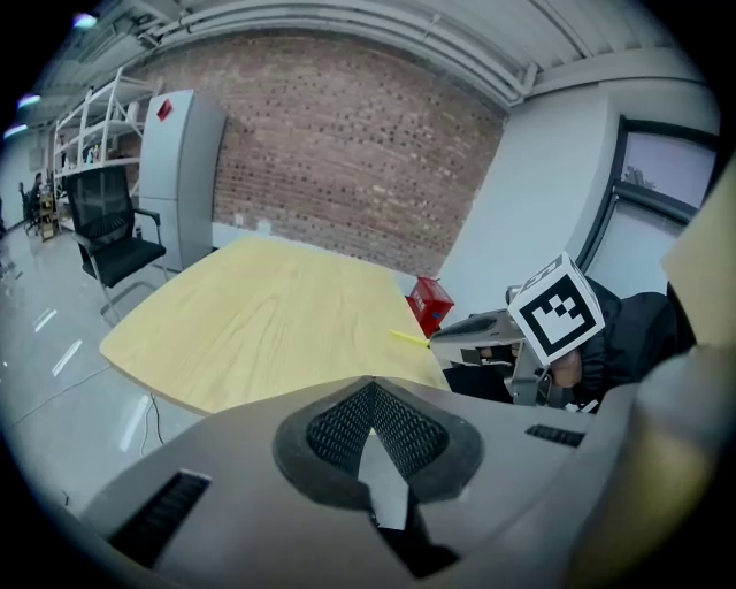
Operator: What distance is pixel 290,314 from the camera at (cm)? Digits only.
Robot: 30.0
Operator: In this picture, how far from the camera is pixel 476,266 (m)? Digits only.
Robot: 1.422
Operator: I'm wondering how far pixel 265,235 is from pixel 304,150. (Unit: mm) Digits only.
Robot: 887
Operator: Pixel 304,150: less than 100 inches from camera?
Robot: Yes
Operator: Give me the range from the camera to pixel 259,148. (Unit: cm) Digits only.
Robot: 111.0
